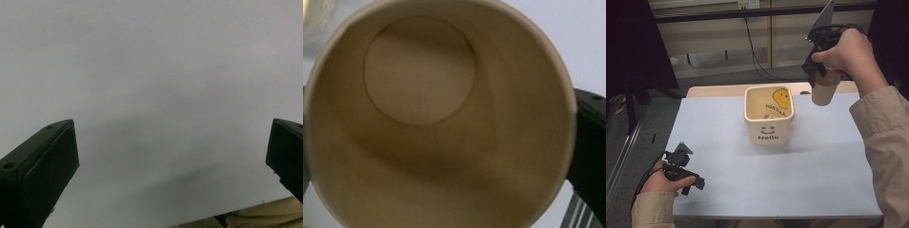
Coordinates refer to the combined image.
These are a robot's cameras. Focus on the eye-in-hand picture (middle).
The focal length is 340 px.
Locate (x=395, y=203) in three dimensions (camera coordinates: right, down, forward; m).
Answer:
(-0.020, 0.030, 0.114)

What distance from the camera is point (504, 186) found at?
114mm

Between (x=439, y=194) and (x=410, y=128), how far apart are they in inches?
2.30

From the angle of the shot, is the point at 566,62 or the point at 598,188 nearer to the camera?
the point at 598,188

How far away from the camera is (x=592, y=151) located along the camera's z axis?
0.296 feet

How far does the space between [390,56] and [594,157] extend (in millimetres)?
110

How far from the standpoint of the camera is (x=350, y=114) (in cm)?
13.6

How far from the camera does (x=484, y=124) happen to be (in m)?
0.157

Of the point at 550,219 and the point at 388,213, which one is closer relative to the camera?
the point at 388,213

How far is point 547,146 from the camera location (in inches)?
3.95

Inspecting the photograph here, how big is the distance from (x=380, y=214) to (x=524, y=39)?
0.065 meters

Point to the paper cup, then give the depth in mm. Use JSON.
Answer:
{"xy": [441, 124], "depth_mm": 180}

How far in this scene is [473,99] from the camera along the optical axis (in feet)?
0.572

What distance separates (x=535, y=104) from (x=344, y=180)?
6.2 centimetres

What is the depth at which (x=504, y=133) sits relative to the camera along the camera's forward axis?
0.134 metres

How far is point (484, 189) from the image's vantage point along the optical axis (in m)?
0.121

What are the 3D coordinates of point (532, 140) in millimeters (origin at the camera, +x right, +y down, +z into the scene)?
(24, 8, 110)

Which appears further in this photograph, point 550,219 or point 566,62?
point 550,219
